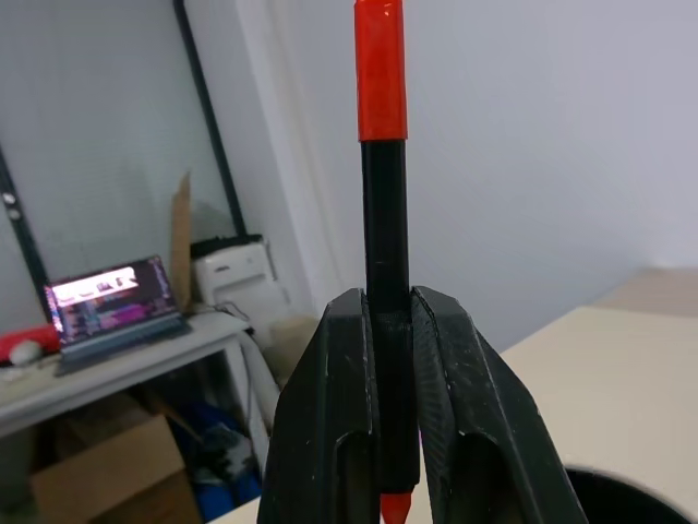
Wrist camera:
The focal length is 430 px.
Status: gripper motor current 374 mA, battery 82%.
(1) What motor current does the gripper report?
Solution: 374 mA
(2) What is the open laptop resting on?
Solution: The laptop is on the white desk at the left.
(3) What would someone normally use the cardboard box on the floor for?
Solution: It is normally used for storing or shipping things.
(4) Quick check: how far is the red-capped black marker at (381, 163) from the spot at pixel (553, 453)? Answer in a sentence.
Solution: Between the red-capped black marker at (381, 163) and the spot at pixel (553, 453), the distance is 2.3 inches.
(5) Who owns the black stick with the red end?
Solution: The photo can't tell that.
